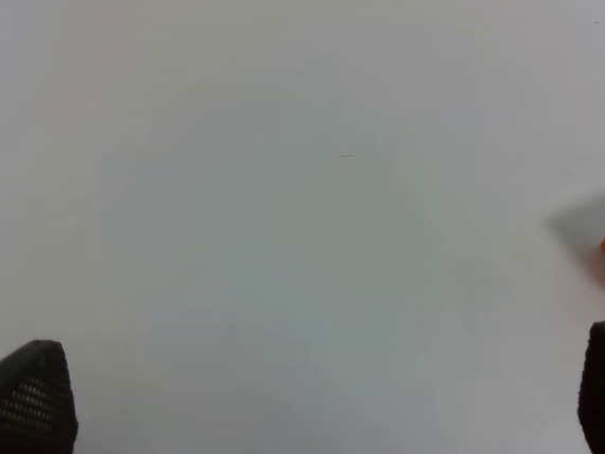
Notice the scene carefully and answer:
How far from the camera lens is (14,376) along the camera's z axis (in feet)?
0.330

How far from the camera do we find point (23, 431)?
100mm

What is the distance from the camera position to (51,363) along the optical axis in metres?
0.111

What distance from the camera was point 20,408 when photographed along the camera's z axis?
0.099m

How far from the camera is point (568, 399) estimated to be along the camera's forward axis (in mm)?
256

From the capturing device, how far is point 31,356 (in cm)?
10.7

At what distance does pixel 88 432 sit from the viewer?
0.267 m

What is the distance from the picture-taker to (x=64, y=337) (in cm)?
28.2
